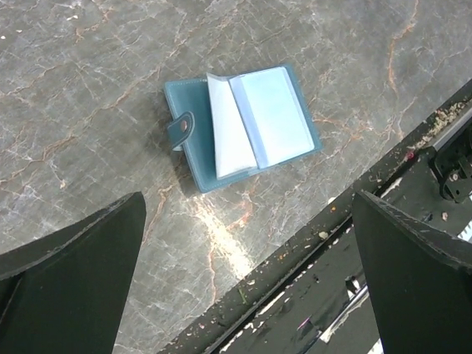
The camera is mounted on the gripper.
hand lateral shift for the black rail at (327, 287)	8.0 centimeters to the right
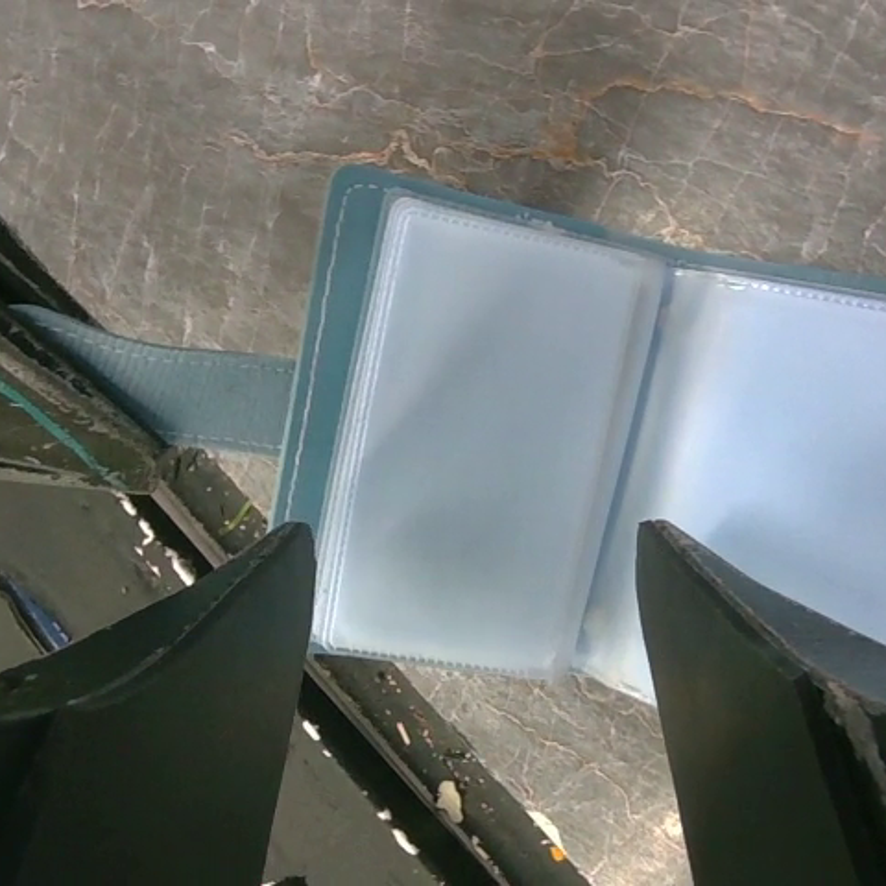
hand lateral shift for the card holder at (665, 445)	4.1 centimeters to the right
